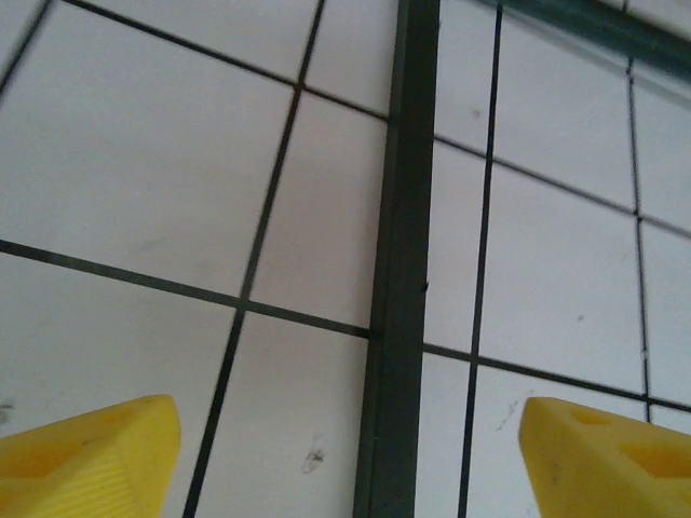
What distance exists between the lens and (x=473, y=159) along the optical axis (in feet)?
0.689

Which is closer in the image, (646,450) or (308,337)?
(646,450)

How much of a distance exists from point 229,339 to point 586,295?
0.566 ft

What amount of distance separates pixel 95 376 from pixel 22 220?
57 millimetres

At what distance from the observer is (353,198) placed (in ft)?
0.600

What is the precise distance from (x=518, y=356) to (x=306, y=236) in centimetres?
10.8

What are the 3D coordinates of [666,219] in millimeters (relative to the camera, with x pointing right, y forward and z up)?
(188, 245, 24)

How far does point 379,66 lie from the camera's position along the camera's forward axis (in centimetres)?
20.6

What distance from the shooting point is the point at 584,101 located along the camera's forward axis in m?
0.249

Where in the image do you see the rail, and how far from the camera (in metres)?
[402, 325], 0.167 metres

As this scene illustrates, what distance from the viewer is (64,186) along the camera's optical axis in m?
0.147

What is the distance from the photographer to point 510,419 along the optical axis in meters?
0.180

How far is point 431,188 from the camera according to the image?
19.7cm

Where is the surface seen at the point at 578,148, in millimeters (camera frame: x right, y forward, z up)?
(131, 237, 63)

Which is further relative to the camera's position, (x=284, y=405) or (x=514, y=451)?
(x=514, y=451)

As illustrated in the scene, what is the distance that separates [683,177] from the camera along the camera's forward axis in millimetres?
261

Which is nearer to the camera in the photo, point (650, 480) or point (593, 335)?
point (650, 480)

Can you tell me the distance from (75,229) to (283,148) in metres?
0.083
